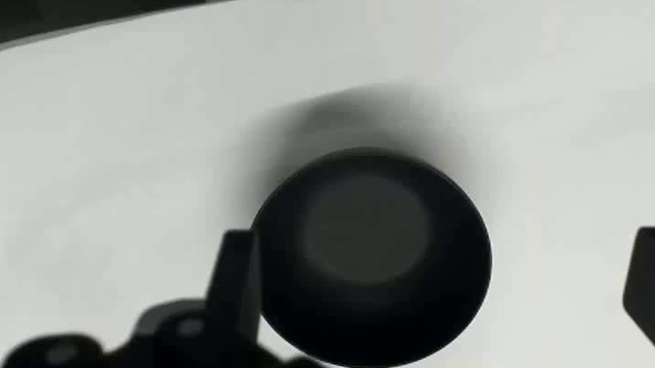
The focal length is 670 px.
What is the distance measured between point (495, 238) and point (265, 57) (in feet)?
0.721

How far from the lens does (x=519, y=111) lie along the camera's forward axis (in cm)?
48.3

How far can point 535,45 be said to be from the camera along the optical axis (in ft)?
1.535

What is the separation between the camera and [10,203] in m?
0.533

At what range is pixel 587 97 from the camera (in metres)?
0.477

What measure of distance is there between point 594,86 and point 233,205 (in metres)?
0.277

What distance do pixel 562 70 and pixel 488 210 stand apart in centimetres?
11.3

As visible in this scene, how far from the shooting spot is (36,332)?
0.563 metres

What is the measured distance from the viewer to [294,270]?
0.510 meters

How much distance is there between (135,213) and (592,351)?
1.263 feet

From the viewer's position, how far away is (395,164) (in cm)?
47.0

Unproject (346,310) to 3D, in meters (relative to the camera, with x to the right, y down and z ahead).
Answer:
(0.015, 0.100, 0.523)

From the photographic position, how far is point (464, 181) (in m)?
0.501

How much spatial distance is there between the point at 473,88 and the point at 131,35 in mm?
242

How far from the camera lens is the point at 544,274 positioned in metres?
0.521

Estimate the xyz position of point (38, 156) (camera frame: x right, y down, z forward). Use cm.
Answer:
(-22.0, -2.0, 51.8)

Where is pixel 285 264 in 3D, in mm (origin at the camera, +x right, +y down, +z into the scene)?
(-32, 61, 504)

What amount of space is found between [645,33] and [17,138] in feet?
1.503
